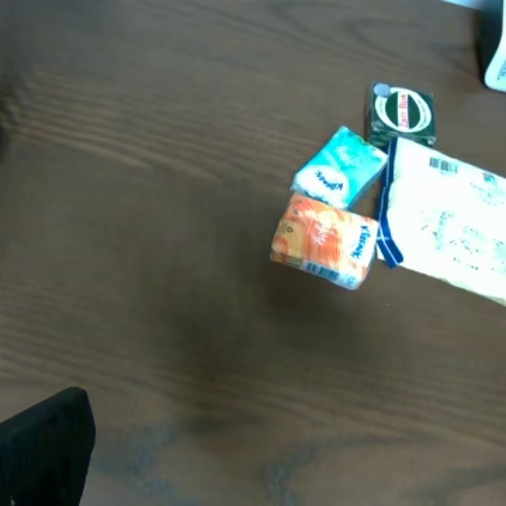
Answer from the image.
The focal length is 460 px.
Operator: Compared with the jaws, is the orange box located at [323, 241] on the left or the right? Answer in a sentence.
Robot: That's right.
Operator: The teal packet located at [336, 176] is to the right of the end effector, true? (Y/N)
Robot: Y
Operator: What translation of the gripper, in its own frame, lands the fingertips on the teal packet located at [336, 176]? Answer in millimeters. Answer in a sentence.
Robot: Move 21 mm right, 35 mm down and 289 mm forward.
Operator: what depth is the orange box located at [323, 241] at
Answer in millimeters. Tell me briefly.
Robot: About 345 mm.
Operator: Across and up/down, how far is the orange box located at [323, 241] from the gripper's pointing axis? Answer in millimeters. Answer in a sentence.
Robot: To line the gripper up with the orange box located at [323, 241] in its own frame, it should move 11 mm right and 71 mm down.
